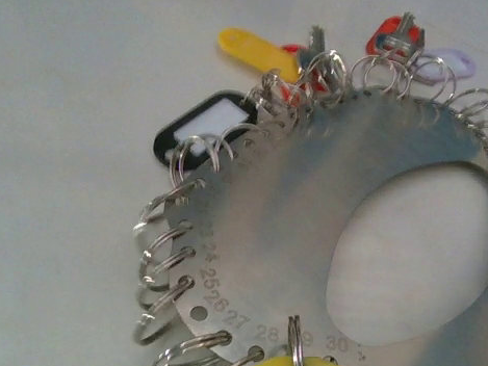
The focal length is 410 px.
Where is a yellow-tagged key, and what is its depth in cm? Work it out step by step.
Location: (247, 47)
Edges: (220, 33), (299, 74)
Span in pixels = √((299 − 220)² + (74 − 33)²) = 89 px
True span ≈ 4.2 cm
Depth = focal length × true span / span in pixels = 410 × 4.2 / 89 = 19.3 cm
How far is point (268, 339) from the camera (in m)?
0.121
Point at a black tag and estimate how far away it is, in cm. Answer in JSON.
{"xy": [226, 109], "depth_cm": 16.6}
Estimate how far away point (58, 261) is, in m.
0.123
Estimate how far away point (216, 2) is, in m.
0.211
